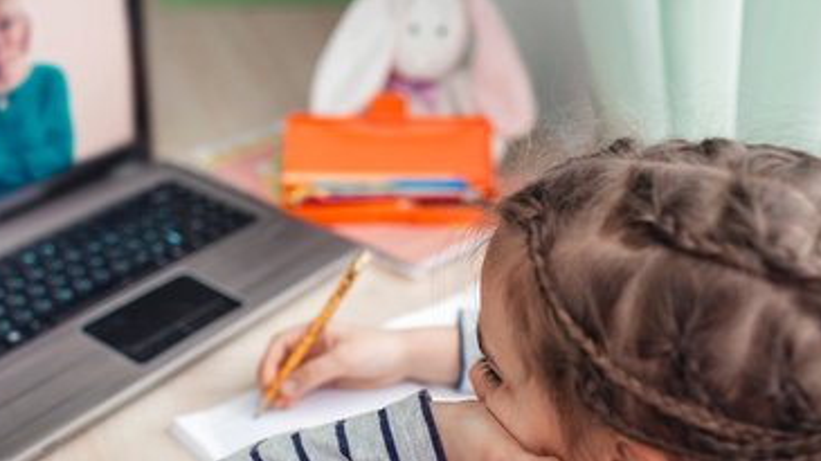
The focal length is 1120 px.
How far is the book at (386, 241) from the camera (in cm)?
98.3
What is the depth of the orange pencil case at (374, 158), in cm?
101.6
